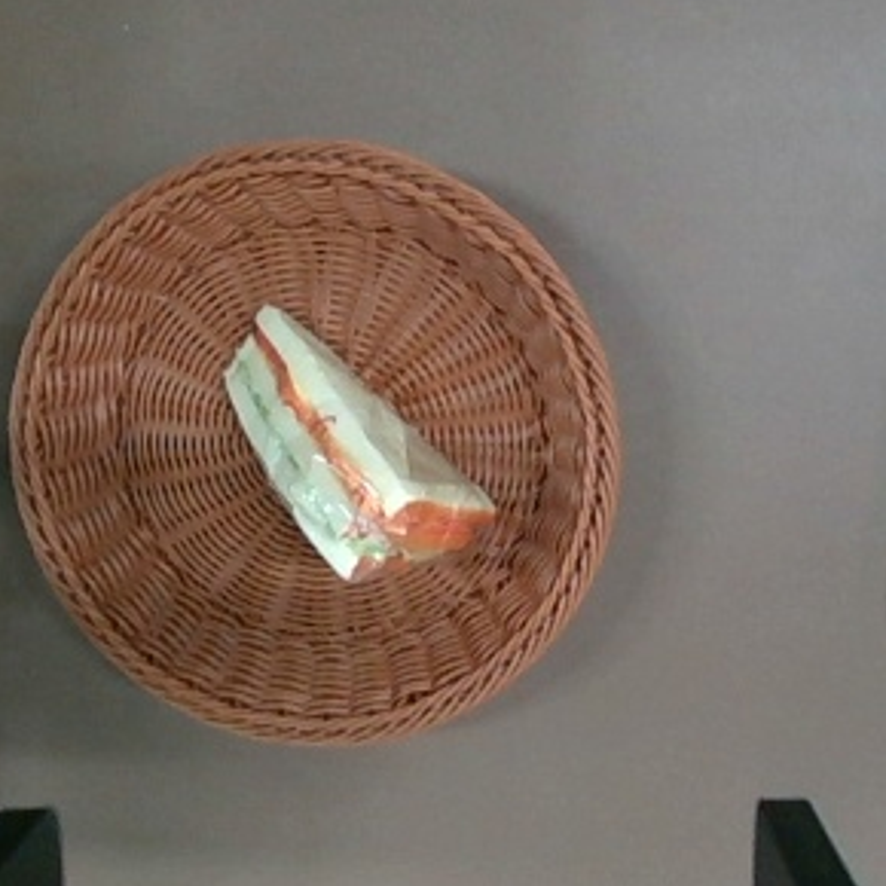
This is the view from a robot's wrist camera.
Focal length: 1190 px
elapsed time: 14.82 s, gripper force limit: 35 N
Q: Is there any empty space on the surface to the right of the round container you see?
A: Yes, the surface to its right is empty.
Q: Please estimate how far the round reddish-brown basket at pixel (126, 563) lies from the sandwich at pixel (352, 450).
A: 16.9cm
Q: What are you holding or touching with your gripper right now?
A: Nothing
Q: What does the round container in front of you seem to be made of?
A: Woven wicker
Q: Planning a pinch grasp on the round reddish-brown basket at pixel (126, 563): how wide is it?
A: 29.0cm
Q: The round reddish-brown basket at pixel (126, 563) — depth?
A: 60.1cm
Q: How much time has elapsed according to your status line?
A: 14.82 s
